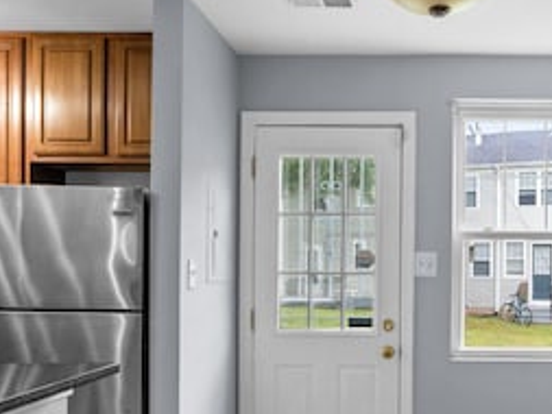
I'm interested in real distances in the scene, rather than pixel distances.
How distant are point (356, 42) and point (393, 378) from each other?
5.85 ft

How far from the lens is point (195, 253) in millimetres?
3616

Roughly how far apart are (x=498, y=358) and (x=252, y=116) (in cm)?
187

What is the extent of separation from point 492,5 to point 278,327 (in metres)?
2.02

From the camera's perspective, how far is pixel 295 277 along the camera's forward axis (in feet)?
14.1

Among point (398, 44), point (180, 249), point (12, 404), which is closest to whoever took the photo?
point (12, 404)

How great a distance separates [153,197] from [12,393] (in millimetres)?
1697

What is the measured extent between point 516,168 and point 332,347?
4.65ft

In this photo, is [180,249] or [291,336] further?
[291,336]

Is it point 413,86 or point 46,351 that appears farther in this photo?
point 413,86

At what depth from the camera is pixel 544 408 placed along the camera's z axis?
3.95 metres

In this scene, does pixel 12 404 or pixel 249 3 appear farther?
pixel 249 3

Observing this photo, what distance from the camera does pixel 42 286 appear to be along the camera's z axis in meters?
3.46

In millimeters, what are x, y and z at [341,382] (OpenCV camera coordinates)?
(358, 957, 4200)

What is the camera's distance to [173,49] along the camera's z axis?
3475 millimetres

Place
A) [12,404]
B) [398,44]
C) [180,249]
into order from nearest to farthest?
1. [12,404]
2. [180,249]
3. [398,44]

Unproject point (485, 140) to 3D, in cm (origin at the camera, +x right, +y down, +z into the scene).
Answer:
(116, -37, 424)

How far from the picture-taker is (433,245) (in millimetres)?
4157

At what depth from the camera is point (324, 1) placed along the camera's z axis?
3.47 meters

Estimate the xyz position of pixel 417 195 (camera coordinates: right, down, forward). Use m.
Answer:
(0.77, -0.07, 4.19)

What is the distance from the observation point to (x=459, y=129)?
4.22 m

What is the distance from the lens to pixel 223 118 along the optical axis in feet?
13.5

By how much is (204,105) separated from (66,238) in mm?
860
